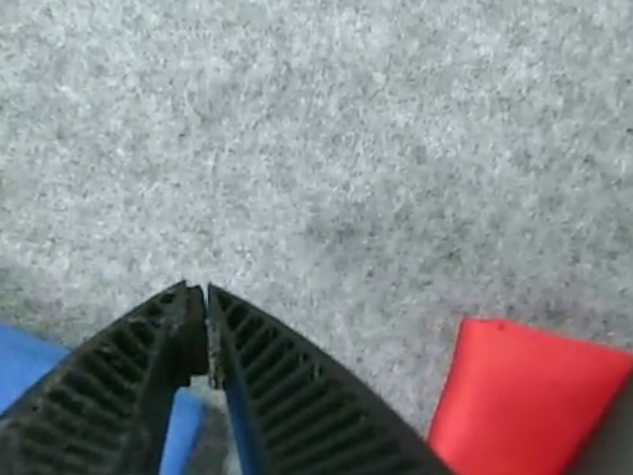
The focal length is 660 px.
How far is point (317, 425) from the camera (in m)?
0.096
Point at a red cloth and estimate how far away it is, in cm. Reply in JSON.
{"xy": [528, 392], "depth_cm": 14.9}
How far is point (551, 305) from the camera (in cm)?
16.0
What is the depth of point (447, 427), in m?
0.153
